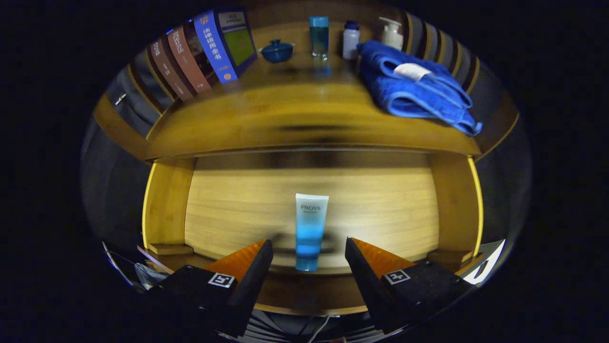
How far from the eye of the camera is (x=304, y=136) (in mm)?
155

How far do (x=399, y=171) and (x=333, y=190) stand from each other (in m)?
0.128

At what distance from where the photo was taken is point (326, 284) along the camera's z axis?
164mm

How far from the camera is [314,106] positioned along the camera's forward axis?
7.06 inches

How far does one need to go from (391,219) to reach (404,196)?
0.051 meters

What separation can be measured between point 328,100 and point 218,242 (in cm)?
31.0

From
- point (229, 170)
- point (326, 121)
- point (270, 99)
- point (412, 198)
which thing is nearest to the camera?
point (326, 121)

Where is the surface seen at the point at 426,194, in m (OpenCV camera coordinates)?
(0.216, 0.034, 0.224)

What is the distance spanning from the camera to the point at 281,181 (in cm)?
25.1

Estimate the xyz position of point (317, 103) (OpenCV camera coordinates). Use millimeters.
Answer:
(12, -113, 184)

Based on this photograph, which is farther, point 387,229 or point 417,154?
point 417,154

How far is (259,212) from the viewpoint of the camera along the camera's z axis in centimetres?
23.4

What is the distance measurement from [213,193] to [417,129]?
1.131ft

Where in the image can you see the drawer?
[166,205]

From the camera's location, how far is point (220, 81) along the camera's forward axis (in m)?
0.235

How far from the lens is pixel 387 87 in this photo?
0.135 meters

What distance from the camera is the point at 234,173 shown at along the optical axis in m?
0.263

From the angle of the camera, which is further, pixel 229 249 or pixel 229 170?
pixel 229 170
